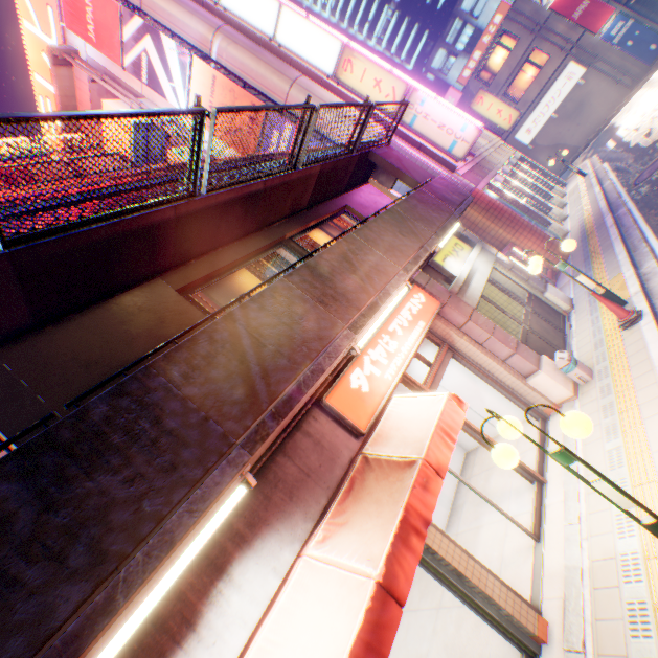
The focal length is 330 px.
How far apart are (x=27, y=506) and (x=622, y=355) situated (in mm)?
8793

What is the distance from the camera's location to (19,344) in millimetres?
3888

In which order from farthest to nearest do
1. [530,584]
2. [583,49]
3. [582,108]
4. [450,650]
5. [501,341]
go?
[582,108] > [583,49] > [501,341] > [450,650] > [530,584]

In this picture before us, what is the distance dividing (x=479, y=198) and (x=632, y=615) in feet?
43.5

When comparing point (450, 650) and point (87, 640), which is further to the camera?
point (450, 650)

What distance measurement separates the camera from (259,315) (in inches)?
149

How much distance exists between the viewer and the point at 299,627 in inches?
113

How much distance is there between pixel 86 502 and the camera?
7.17ft

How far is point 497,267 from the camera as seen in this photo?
10009mm

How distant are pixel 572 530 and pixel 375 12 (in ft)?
242

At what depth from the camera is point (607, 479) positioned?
3.57m

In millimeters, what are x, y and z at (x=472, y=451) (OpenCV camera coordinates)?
(3929, 3351, 9185)

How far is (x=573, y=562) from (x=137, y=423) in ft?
18.8

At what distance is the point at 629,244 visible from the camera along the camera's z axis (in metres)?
9.85

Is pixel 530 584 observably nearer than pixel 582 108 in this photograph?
Yes

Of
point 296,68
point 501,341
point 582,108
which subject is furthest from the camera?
point 582,108

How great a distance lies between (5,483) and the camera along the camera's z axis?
6.87ft

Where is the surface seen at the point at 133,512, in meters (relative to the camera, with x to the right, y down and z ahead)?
(-1.32, 1.23, 2.25)

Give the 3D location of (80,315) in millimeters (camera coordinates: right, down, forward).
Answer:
(-3279, -181, 4396)

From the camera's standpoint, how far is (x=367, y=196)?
10.4 metres

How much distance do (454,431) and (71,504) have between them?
12.8 ft

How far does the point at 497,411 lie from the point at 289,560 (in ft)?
22.0

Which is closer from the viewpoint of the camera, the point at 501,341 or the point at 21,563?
the point at 21,563
